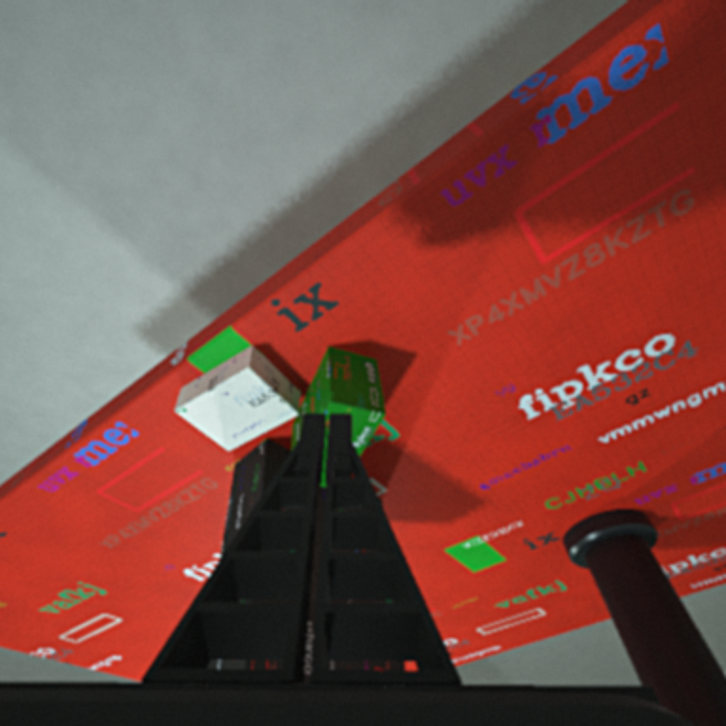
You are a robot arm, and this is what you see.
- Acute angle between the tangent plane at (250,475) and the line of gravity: 0 deg
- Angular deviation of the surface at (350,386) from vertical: 0 deg
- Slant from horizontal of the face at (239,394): 0 deg
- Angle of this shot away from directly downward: 40 deg
